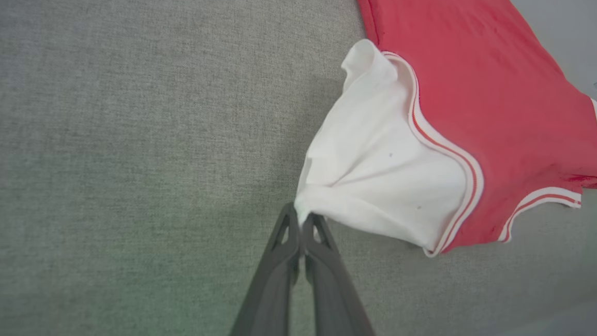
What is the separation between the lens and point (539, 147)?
22.1cm

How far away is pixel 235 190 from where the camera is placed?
136 millimetres

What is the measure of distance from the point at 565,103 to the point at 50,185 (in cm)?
44.9

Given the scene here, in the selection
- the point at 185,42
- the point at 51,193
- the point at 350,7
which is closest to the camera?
the point at 51,193

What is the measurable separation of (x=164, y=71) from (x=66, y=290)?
0.369 ft

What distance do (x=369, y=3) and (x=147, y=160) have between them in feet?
0.65

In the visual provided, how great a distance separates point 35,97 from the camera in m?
0.12

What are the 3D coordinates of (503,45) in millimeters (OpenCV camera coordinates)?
(218, -131, 257)

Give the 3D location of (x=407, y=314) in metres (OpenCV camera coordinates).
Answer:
(0.068, 0.091, 0.156)

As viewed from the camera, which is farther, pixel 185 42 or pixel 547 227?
pixel 547 227

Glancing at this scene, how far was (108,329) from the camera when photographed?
0.11m

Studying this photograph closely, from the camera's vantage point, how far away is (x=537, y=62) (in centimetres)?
27.5

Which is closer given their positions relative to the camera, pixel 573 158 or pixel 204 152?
pixel 204 152

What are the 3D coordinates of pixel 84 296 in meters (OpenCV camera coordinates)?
(-0.093, 0.056, 0.110)

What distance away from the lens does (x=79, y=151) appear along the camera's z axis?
0.12 metres

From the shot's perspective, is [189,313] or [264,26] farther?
[264,26]

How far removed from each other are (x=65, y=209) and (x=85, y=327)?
5.2 cm

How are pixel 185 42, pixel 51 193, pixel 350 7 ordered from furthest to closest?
pixel 350 7
pixel 185 42
pixel 51 193

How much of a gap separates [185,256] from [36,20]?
145 mm

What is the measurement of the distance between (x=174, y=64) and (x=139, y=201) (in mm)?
75

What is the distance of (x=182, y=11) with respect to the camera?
151mm

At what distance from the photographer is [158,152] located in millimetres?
128

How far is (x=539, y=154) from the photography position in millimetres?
215
